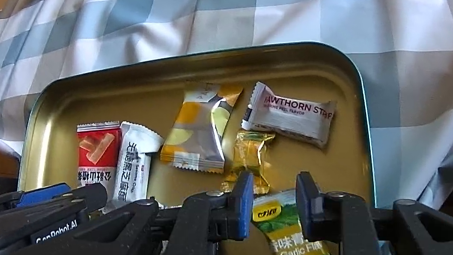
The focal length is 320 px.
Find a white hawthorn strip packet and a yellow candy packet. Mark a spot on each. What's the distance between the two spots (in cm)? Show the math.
White hawthorn strip packet: pixel (304, 120), depth: about 22.5 cm
Yellow candy packet: pixel (192, 145), depth: about 23.3 cm
Gap in the image plane: about 8.5 cm
Depth gap = 23.3 - 22.5 = 0.8 cm
Straight-line distance = sqrt(gap in the image plane^2 + depth gap^2) = sqrt(8.5^2 + 0.8^2) = 8.5 cm
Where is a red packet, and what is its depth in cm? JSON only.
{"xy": [97, 139], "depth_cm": 25.5}
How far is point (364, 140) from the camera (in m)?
0.20
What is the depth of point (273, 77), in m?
0.26
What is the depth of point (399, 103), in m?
0.24
